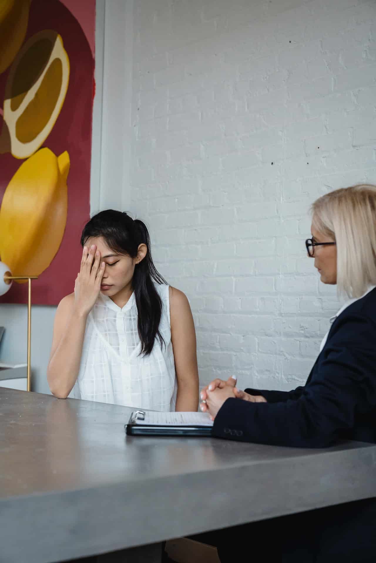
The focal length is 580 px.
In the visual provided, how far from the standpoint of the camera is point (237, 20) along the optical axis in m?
2.63

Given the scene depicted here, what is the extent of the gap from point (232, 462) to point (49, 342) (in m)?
2.71

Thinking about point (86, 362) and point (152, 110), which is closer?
point (86, 362)

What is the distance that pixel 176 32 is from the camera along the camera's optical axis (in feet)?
9.66

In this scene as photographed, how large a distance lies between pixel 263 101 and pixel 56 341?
4.47 ft

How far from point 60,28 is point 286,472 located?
3.21 metres

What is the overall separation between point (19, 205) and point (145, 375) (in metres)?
2.07

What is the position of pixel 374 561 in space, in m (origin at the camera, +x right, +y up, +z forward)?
(0.32, -0.48, 1.00)

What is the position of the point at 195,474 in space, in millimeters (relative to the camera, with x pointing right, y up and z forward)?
(11, -265, 794)

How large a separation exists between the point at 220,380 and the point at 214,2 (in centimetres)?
215

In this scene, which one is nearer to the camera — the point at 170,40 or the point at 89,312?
the point at 89,312

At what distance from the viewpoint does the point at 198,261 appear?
9.06 feet

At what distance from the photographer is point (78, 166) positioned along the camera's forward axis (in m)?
3.26

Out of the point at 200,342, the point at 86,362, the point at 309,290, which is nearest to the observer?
the point at 86,362

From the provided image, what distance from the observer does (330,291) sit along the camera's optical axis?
2227mm

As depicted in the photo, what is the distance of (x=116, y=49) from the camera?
3.22 meters

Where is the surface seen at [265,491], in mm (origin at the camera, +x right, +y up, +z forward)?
(114, -310, 851)

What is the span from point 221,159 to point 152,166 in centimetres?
50

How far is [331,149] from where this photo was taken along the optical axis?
224 cm

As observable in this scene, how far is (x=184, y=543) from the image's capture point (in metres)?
2.09

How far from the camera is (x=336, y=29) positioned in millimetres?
2232

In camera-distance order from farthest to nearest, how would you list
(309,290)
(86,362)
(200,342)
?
(200,342)
(309,290)
(86,362)

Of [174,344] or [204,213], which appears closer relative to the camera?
[174,344]
